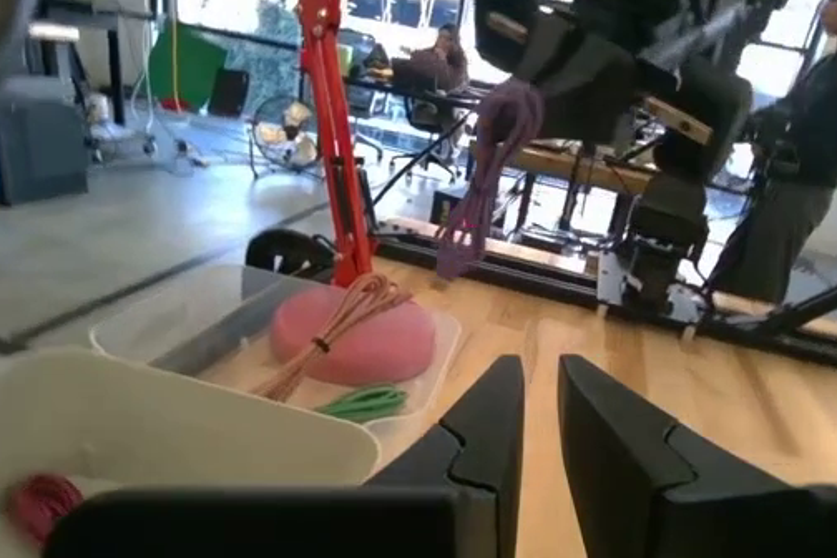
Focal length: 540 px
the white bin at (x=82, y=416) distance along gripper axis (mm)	149
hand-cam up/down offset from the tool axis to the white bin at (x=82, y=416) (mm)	107 down
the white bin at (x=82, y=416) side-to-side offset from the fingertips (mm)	233 to the left
